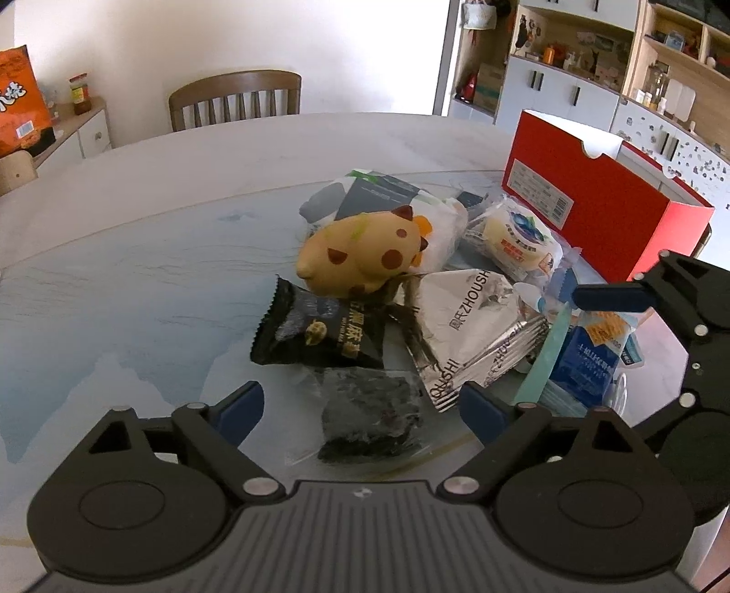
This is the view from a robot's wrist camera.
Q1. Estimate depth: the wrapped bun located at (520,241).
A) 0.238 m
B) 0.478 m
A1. A)

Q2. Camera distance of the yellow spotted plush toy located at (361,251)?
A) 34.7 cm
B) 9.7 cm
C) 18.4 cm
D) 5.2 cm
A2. C)

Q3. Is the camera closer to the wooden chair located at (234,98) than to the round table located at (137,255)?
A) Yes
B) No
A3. B)

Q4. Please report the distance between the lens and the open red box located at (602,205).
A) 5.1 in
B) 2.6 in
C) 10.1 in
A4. C)

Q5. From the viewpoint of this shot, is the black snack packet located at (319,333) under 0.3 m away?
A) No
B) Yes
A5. B)

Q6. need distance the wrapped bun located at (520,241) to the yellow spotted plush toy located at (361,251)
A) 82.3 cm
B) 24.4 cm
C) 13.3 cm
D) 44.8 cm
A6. C)

